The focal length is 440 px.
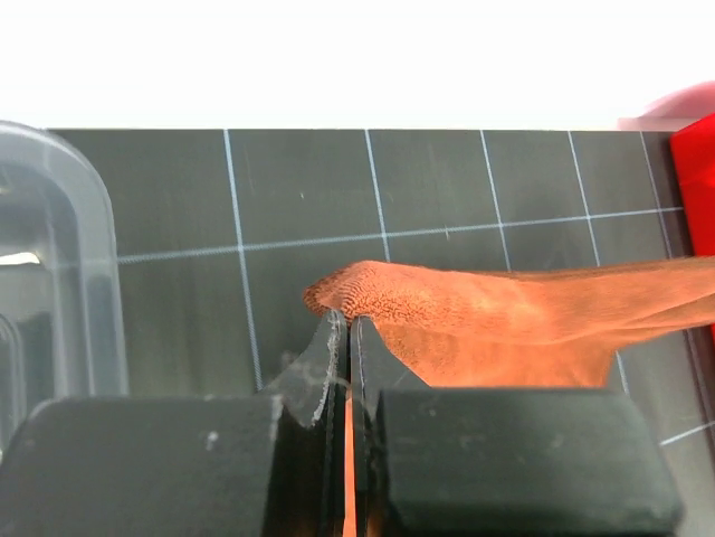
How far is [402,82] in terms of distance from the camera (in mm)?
312

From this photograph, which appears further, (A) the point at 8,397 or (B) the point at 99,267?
(A) the point at 8,397

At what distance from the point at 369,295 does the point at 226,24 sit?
0.165 meters

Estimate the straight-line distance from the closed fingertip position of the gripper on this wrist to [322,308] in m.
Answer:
0.019

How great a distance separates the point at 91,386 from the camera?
175 mm

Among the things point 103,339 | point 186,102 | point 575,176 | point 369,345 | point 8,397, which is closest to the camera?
point 369,345

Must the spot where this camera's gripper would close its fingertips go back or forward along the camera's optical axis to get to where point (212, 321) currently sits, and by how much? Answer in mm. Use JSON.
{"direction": "forward", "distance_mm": 122}

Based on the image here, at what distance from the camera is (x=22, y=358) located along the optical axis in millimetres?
228

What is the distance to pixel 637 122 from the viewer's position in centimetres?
45.6

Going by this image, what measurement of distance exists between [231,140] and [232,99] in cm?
2.7

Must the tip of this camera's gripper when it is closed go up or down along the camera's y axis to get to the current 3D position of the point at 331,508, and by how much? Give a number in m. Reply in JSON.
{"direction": "down", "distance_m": 0.019}

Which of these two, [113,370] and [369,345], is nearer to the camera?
[369,345]

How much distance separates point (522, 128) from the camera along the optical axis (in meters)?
0.392

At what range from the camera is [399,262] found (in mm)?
325

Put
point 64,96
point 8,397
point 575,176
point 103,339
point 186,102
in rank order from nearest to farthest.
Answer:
1. point 103,339
2. point 8,397
3. point 64,96
4. point 186,102
5. point 575,176

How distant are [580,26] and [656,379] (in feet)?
1.036

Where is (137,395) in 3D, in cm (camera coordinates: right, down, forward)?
(-12.7, 7.1, 25.0)

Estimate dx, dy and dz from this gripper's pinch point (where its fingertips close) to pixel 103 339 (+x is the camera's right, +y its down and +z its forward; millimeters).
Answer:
(-99, 9, 26)

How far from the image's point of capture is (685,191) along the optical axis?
453 mm

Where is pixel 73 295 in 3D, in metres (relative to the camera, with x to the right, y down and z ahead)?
(-0.160, 0.014, 0.244)

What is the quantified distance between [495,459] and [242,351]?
259 millimetres

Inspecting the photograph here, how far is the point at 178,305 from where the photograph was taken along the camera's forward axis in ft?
0.870

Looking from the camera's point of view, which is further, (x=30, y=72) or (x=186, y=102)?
(x=186, y=102)

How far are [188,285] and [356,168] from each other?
5.70 inches

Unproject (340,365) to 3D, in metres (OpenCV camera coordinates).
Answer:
(-0.004, 0.021, 0.099)

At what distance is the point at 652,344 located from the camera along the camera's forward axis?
1.345 ft

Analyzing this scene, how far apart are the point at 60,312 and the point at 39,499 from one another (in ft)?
0.836
